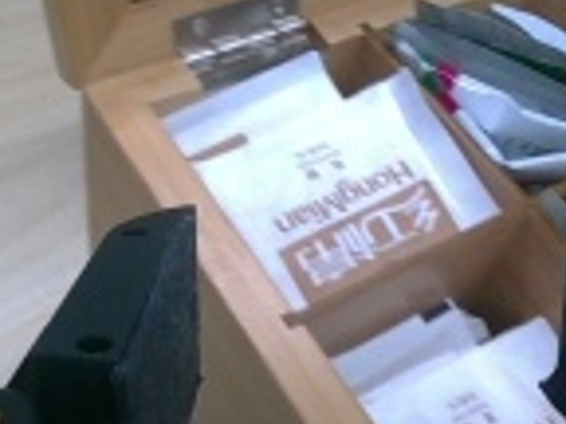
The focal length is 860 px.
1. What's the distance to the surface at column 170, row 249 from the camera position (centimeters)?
9.5 centimeters
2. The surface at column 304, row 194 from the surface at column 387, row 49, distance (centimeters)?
5.2 centimeters
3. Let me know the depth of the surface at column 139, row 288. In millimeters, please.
85 millimeters
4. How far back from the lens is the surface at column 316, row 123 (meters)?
0.221 meters
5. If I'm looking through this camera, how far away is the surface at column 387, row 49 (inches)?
9.2 inches
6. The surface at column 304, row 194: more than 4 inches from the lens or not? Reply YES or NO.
YES
